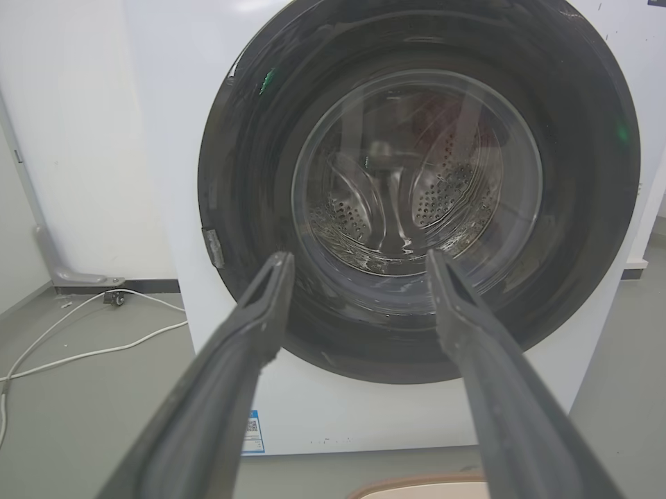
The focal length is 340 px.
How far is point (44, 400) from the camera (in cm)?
73.6
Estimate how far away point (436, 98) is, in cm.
38.6
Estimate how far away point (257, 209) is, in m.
0.389
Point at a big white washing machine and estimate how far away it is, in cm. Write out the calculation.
Pixel: (377, 130)
Endpoints: (167, 227), (634, 227)
Size in the image = 634 - 167 = 467 px
Actual size ≈ 55.8 cm
Depth = focal length * actual size / size in the image = 340 * 55.8 / 467 = 40.6 cm
